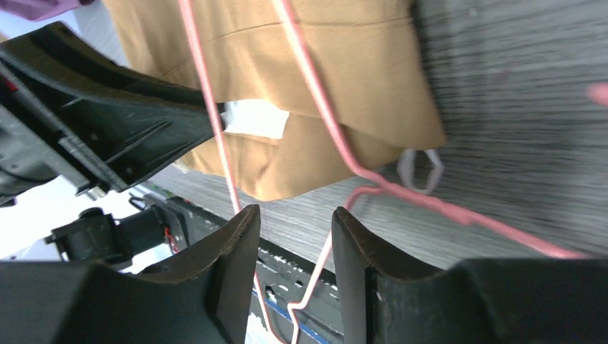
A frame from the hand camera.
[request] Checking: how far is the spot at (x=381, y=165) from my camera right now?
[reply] 5.5 inches
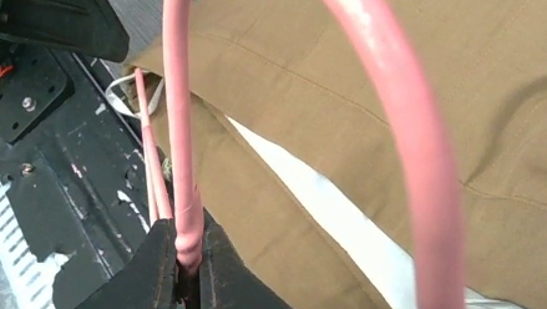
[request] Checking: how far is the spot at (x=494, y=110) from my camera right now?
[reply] 10.3 inches
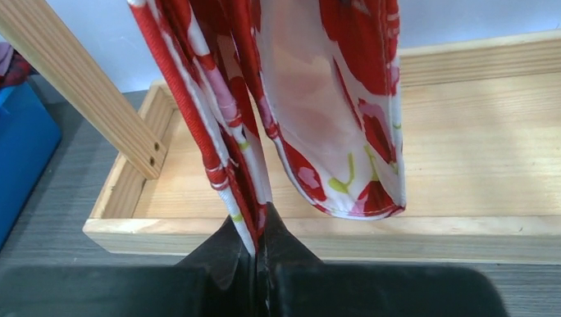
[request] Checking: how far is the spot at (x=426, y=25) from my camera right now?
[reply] 19.1 inches
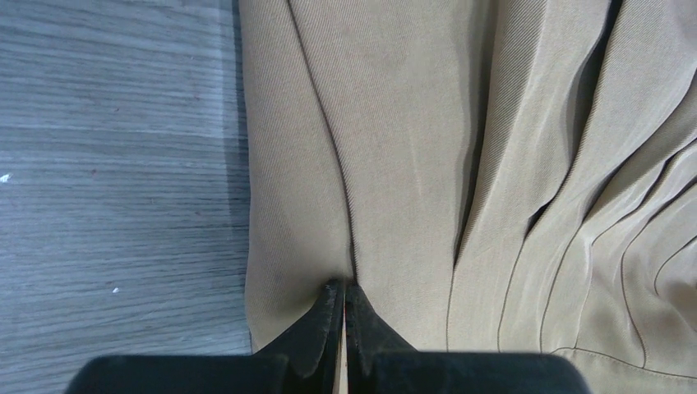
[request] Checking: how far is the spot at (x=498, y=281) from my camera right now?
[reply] 8.7 inches
